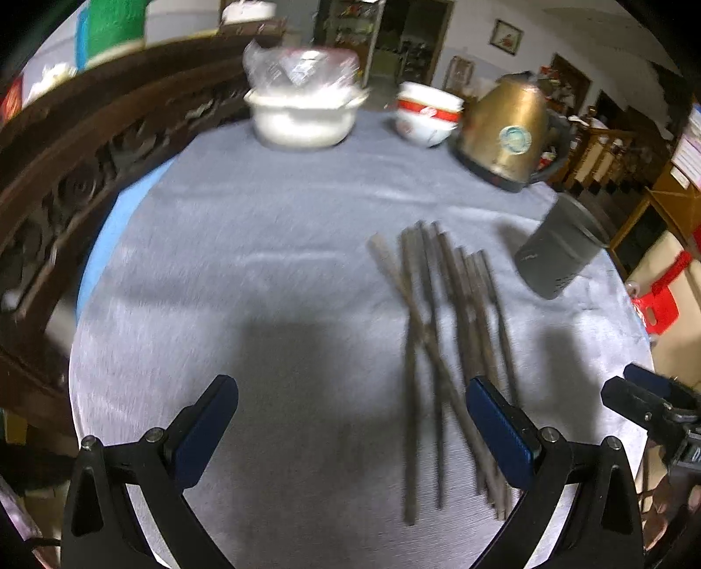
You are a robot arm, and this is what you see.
The surface at (518, 103) and the surface at (229, 472) are 0.56 m apart.
Between the surface at (229, 472) and the surface at (518, 103), the one closer to the camera is the surface at (229, 472).
The surface at (328, 458) sits 0.13 m from the camera.
The camera sees the surface at (535, 364) at a depth of 0.19 m.
The range from the camera to the surface at (578, 312) is 0.24 m.
